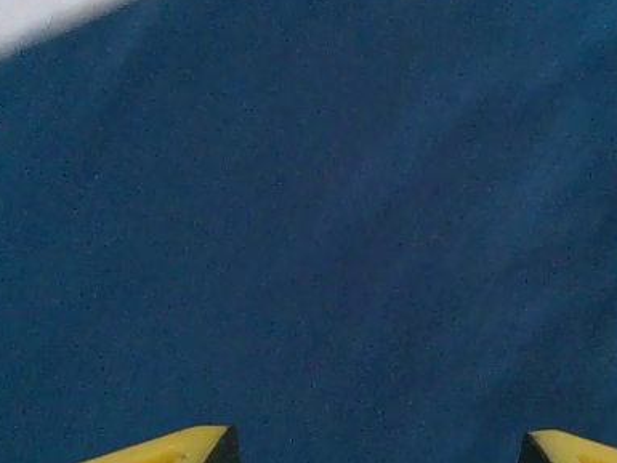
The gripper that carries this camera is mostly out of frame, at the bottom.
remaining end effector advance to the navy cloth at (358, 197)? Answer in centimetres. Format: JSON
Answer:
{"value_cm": 10.4}
